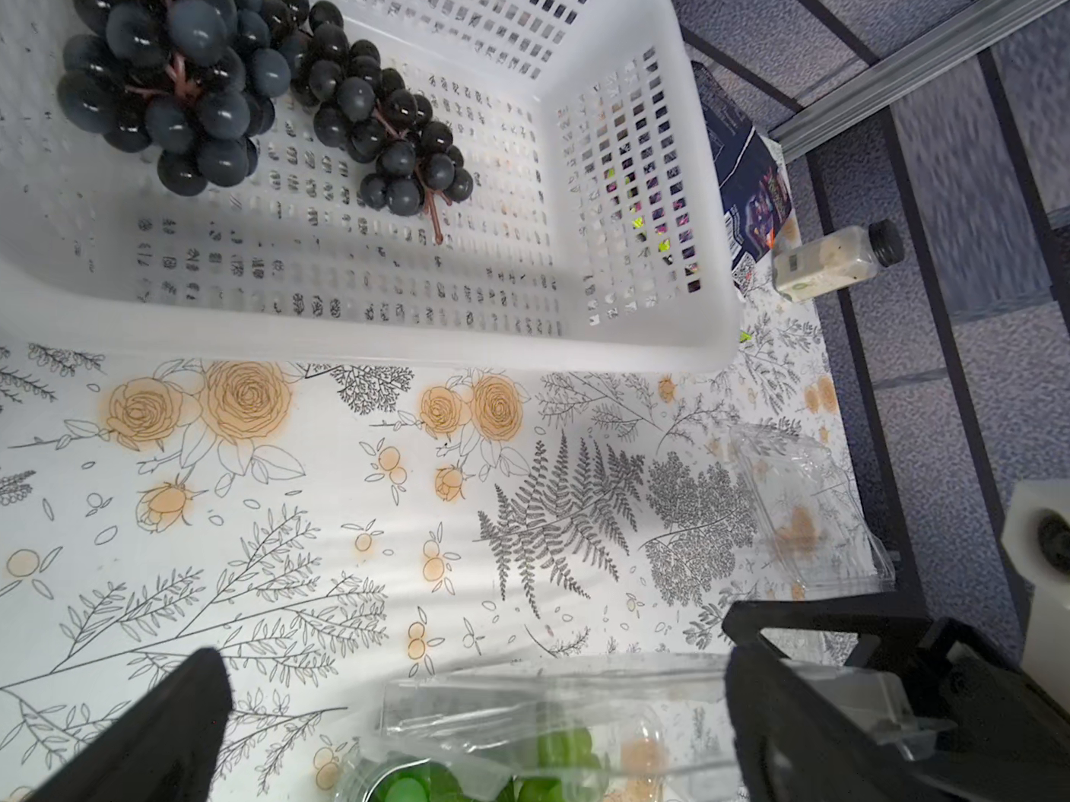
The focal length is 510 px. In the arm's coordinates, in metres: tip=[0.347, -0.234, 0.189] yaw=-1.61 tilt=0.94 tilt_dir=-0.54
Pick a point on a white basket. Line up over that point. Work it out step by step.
White basket: pixel (526, 26)
Spot straight below the gripper: (261, 603)
Gap right in the picture ≈ 0.117 m
Gap up in the picture ≈ 0.337 m
Picture right, in the arm's axes = (cos(yaw), sin(yaw)) = (cos(-1.61), sin(-1.61)) = (-0.039, -0.999)
Picture up, in the arm's axes = (-sin(yaw), cos(yaw)) = (0.999, -0.039)
Move = gap right × picture right + gap up × picture up = 0.117 × (-0.039, -0.999) + 0.337 × (0.999, -0.039) = (0.332, -0.130) m
Target = tip + move = (0.347, -0.234) + (0.332, -0.130) = (0.679, -0.364) m
Distance to move = √(0.332² + (-0.130)²) = 0.357 m
Lined up already (within 0.02 m)? 0.357 ≥ 0.02, so no
